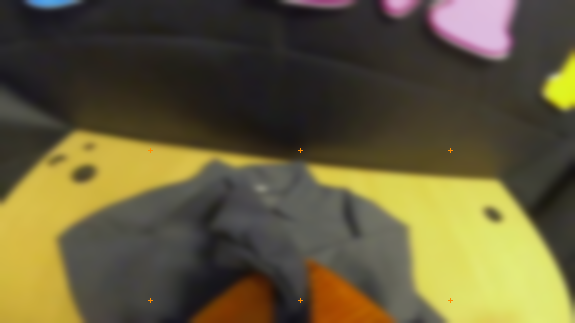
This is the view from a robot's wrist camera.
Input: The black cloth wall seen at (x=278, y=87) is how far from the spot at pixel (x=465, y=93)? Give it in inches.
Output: 11.5 in
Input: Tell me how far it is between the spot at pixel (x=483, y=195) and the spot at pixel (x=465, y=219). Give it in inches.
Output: 5.2 in
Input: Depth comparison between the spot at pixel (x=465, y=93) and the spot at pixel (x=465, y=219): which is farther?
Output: The spot at pixel (x=465, y=219)
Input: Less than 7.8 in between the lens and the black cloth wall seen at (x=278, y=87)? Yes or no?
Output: No
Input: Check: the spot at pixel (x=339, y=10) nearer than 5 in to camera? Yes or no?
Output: No
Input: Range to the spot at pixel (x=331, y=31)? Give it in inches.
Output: 10.5 in
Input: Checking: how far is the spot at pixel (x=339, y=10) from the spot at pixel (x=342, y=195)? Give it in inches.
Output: 13.2 in
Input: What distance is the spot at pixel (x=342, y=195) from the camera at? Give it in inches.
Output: 17.5 in
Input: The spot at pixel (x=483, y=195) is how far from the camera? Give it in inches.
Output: 18.8 in
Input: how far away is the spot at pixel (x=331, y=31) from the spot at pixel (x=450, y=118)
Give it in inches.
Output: 10.2 in
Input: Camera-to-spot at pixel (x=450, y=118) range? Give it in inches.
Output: 14.4 in
